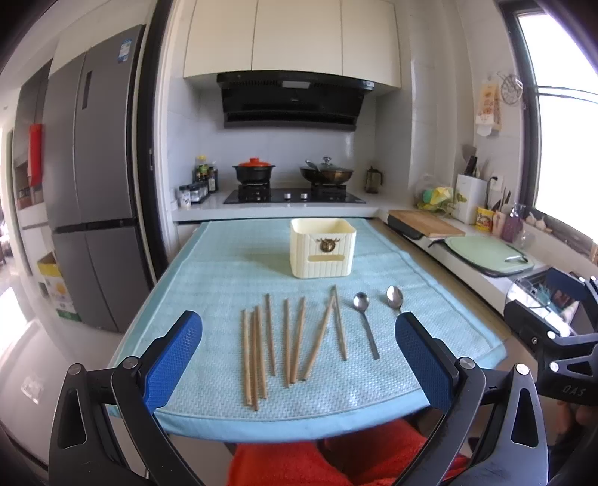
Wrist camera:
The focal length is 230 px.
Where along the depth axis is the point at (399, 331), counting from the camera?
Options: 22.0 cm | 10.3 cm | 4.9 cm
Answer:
10.3 cm
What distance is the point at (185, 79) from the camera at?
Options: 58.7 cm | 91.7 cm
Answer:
91.7 cm
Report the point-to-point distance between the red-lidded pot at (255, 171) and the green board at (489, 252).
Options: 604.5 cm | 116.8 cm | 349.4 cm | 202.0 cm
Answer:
116.8 cm
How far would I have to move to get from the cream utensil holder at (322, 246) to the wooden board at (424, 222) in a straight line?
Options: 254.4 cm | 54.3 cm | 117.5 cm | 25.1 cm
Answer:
54.3 cm
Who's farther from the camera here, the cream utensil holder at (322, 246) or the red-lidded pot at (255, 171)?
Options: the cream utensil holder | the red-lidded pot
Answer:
the red-lidded pot
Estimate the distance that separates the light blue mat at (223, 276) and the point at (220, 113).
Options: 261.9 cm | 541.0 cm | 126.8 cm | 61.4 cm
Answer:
126.8 cm
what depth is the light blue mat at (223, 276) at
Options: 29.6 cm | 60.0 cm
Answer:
60.0 cm
